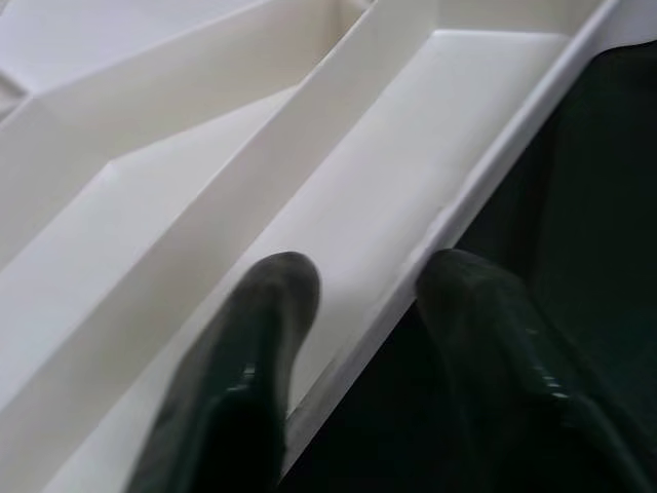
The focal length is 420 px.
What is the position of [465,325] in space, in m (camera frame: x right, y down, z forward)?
(0.022, 0.014, 0.071)

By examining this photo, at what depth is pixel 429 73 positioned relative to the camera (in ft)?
0.534

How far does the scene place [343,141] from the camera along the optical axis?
0.540ft

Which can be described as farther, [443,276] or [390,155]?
[390,155]

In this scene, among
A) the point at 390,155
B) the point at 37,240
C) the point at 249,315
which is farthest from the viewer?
the point at 37,240

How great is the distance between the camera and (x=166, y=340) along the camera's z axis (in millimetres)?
136

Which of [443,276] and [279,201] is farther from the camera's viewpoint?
[279,201]

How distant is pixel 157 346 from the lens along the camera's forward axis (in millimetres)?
135

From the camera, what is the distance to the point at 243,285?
0.272ft

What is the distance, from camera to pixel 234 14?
17.4cm

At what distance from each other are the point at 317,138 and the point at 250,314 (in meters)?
0.105

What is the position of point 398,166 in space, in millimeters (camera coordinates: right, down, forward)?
(23, -27, 147)

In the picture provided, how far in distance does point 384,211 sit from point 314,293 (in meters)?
0.061

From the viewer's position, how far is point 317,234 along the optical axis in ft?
0.472

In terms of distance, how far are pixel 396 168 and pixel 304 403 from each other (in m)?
0.091

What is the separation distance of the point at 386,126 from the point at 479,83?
3.6 cm

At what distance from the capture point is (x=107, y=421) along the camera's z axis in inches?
5.25

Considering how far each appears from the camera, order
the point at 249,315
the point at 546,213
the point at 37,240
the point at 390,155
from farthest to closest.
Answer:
the point at 37,240, the point at 390,155, the point at 546,213, the point at 249,315

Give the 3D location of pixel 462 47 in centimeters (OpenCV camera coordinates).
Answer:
(5.0, -7.7, 16.4)

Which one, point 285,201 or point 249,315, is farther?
point 285,201

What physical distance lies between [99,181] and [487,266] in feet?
0.720

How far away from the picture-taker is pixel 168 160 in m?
0.211

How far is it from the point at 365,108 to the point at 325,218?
1.93 inches
